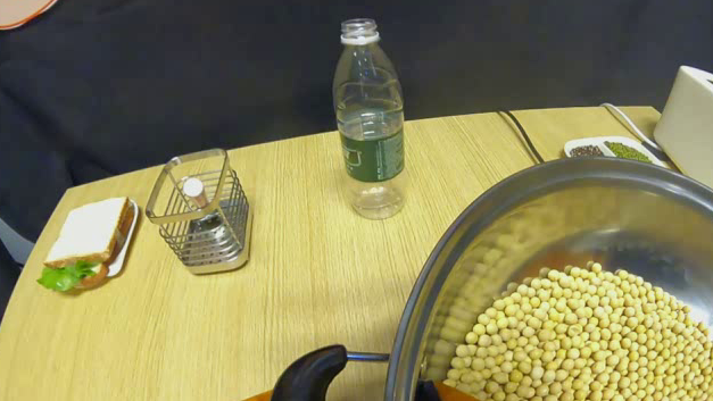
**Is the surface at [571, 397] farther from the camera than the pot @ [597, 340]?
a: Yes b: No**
b: No

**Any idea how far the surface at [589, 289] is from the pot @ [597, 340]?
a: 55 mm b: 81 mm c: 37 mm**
c: 37 mm

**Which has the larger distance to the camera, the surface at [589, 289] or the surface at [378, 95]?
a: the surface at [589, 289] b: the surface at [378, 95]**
b: the surface at [378, 95]

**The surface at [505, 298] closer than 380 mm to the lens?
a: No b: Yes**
b: Yes

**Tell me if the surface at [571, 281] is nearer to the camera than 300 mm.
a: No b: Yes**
b: Yes

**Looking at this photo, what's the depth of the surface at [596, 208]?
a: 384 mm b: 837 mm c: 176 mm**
c: 176 mm

